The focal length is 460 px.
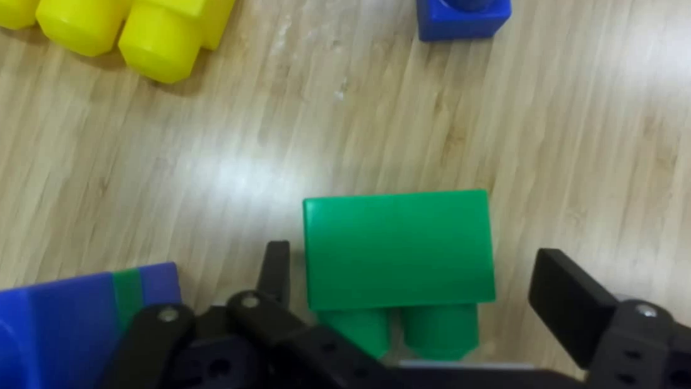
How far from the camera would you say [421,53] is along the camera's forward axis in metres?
0.20

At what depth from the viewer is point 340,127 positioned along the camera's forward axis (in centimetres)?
19.1

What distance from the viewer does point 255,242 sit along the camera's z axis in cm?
18.6

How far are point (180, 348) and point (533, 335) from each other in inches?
5.67

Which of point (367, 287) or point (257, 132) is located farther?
point (257, 132)

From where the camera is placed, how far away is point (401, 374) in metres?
0.09

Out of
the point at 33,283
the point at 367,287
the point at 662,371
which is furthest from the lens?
the point at 33,283

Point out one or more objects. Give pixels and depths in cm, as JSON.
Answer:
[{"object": "green block", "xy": [399, 251], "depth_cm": 15.1}]

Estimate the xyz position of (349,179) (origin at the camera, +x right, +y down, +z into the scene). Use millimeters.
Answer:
(1, -6, 190)

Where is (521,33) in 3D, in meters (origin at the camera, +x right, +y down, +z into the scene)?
(0.073, -0.067, 0.198)

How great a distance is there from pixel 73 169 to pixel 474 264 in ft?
0.52

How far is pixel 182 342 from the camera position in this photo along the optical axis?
10.0cm

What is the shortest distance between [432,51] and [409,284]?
101 millimetres

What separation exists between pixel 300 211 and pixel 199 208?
41mm

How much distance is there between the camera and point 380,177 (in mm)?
190

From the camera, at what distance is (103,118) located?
0.614 feet

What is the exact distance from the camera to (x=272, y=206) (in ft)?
0.61

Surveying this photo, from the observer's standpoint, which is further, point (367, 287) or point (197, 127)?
point (197, 127)
